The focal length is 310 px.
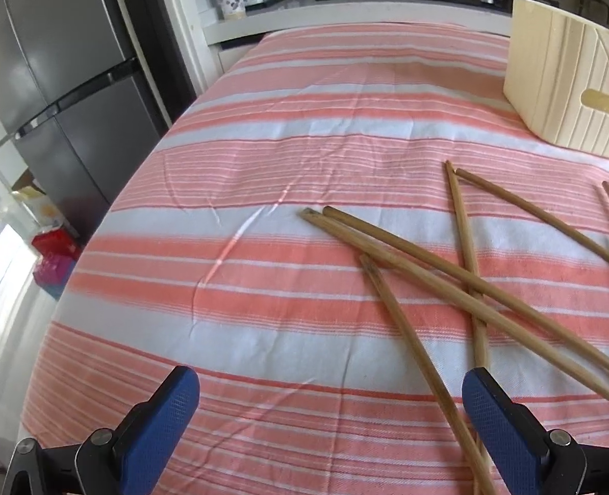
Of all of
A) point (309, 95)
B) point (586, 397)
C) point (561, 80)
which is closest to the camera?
point (586, 397)

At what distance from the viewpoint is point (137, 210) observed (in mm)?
235

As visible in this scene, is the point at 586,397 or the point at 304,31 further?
the point at 304,31

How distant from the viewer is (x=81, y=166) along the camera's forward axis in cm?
92.4

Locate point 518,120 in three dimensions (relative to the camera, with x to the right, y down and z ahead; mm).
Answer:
(205, -132, 239)

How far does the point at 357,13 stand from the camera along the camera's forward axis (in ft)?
1.713

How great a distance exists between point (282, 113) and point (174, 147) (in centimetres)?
11.3

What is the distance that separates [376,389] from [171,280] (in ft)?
0.434

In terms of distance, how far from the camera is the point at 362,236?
0.554ft

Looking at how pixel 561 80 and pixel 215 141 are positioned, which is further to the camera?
pixel 215 141

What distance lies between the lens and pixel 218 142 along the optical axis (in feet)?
0.897

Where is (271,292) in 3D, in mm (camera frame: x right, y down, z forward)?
(-17, 23, 162)

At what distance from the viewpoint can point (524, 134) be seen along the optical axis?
0.731 ft

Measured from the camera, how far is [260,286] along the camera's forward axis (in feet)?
0.544

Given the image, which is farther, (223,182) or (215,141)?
(215,141)

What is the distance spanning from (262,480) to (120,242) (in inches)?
7.67

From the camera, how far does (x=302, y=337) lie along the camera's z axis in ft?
0.469

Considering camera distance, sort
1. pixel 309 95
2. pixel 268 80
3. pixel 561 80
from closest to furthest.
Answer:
pixel 561 80, pixel 309 95, pixel 268 80

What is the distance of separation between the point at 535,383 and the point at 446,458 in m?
0.055

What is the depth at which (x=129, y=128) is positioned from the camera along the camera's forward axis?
2.555 feet

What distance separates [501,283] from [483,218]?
47mm

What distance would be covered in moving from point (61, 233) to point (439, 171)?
1608 mm

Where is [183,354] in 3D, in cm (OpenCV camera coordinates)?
(-6.3, 5.3, 14.7)
